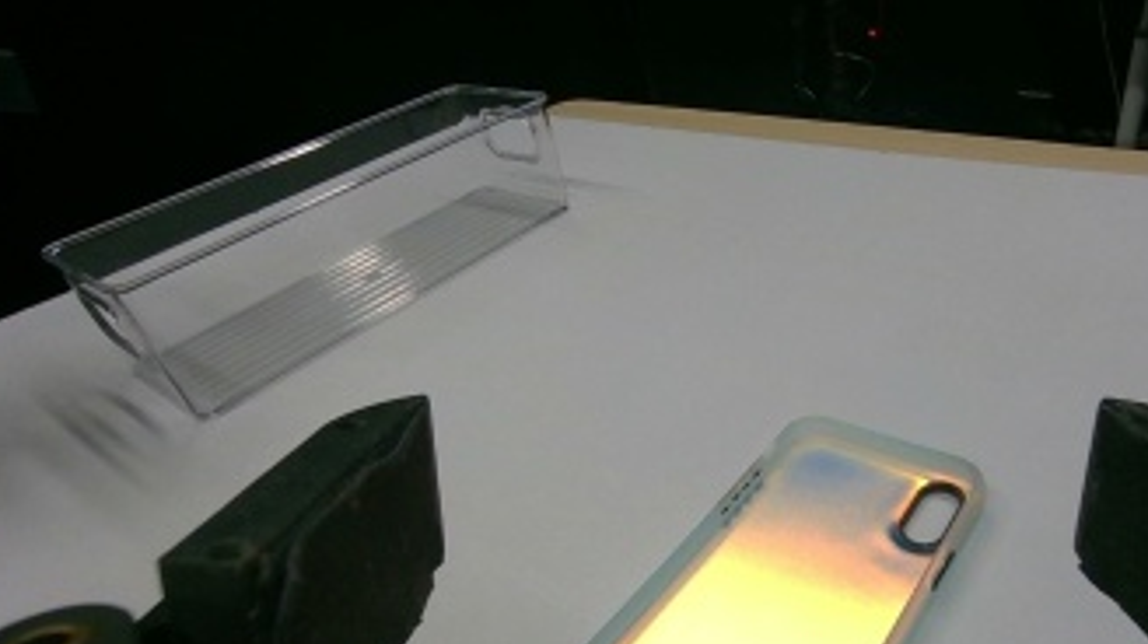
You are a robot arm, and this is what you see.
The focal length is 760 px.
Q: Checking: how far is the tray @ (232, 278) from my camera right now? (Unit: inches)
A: 14.6 inches
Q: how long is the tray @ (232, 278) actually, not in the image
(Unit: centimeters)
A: 25.8 centimeters
